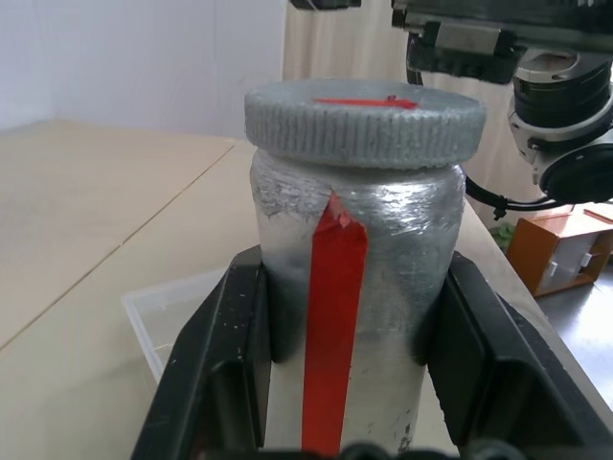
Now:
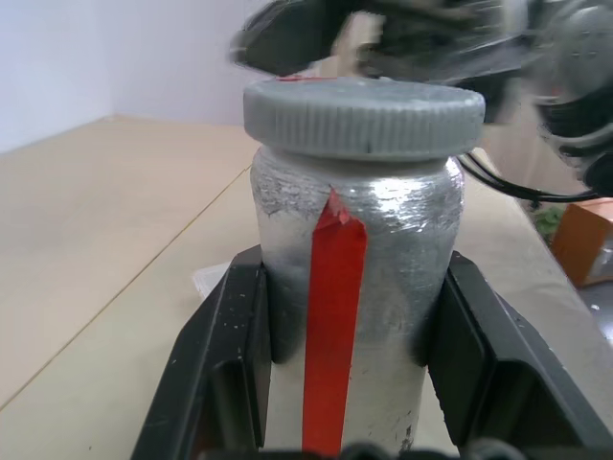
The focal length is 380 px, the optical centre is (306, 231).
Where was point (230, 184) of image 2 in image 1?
[181, 193]
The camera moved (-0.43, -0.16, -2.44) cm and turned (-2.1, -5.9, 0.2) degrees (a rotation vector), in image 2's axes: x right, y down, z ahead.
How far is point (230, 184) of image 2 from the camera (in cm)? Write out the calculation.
Same point in image 1: (181, 193)
Lens distortion: small
With the camera's turn undone = (181, 193) rotated by (2.1, 5.9, -0.2) degrees = (223, 180)
Disparity in x = 223 - 230 = -7 px, too small to triangulate
Depth by eye: about 46.3 cm
